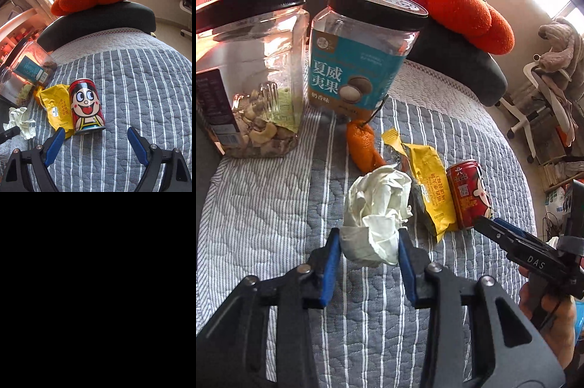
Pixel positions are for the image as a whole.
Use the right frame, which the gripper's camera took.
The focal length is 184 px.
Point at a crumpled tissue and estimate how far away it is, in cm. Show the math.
Pixel: (376, 209)
Endpoints: (365, 266), (388, 165)
Size in the image = √((388 - 365)² + (266 - 165)²) = 104 px
Physical size ≈ 6.9 cm
Depth = focal length · physical size / size in the image = 184 · 6.9 / 104 = 12.2 cm
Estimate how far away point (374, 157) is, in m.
0.200
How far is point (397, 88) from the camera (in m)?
0.274
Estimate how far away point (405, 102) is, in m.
0.267
